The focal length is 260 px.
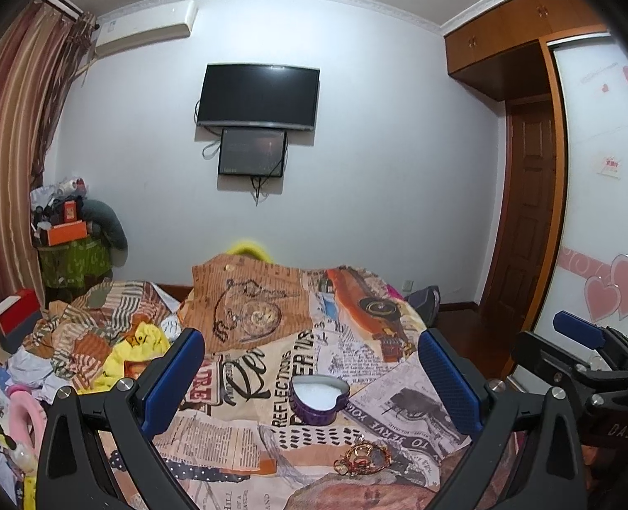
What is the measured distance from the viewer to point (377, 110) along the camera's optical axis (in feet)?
5.020

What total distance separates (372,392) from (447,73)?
231.3cm

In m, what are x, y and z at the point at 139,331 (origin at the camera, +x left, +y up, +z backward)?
(0.516, -0.225, -0.602)

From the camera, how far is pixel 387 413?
1.155 feet

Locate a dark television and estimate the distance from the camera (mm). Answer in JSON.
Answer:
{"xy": [259, 97], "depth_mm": 1325}

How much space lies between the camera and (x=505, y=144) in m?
1.670

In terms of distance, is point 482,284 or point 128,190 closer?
point 128,190

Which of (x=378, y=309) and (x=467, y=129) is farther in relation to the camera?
(x=467, y=129)

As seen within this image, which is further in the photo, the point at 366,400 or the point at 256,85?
the point at 256,85

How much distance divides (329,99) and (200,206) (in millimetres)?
1096

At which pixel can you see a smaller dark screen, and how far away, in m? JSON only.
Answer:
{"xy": [252, 153], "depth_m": 1.413}

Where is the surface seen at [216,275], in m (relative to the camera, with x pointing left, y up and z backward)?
(0.325, -0.069, -0.806)

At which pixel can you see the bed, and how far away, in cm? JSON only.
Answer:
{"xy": [269, 410], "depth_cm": 35.9}

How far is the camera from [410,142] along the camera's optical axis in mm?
1628

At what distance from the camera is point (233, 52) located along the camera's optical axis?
125.3 centimetres

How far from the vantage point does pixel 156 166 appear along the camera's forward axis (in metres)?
1.375

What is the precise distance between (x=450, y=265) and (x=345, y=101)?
155.0 centimetres

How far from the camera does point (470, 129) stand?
65.81 inches

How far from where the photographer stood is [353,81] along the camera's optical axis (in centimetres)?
144.7

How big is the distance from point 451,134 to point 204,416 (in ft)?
7.252

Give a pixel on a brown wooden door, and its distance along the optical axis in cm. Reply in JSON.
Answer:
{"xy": [526, 215], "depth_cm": 152.3}

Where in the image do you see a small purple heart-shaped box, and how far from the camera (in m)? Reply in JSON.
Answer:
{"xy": [319, 399], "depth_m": 0.358}
